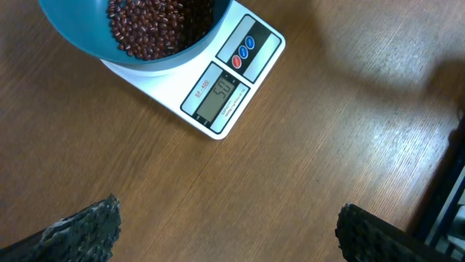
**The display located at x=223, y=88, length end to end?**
2.0 inches

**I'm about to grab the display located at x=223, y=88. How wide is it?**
0.8 inches

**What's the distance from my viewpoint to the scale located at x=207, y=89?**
10.8 inches

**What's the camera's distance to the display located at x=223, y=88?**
10.9 inches

